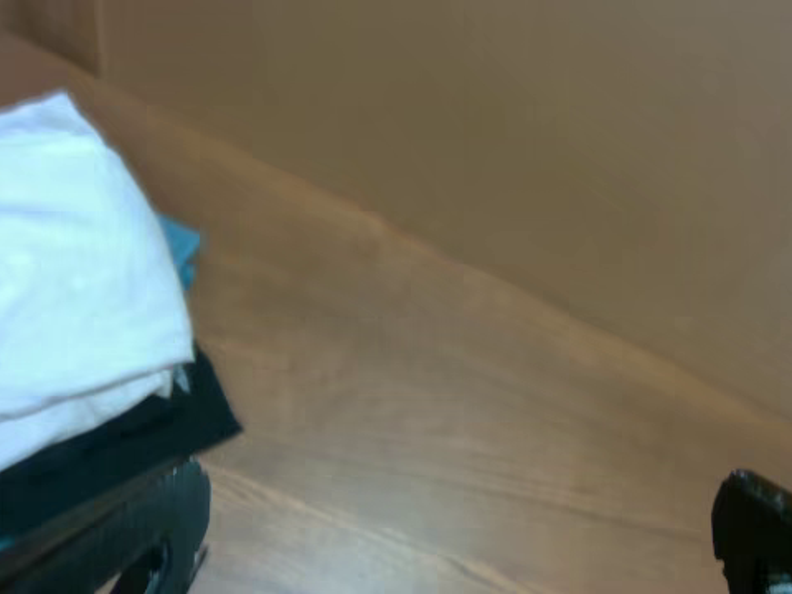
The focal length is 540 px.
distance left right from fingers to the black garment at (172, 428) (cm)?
left: 24.7
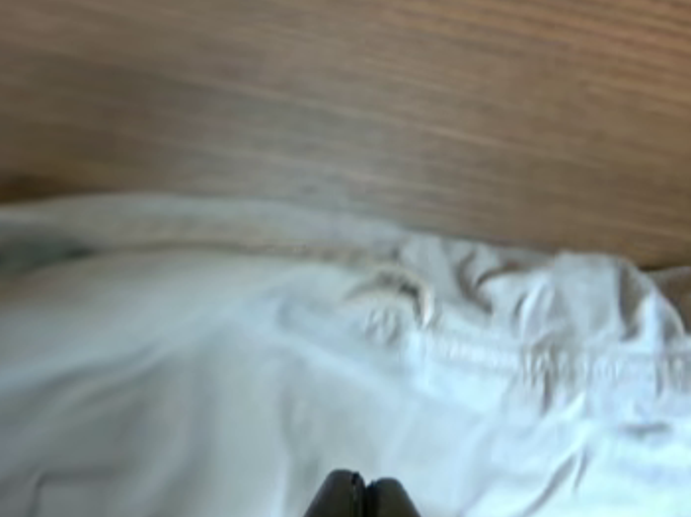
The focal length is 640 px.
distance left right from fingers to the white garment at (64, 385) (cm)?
left: 9.7
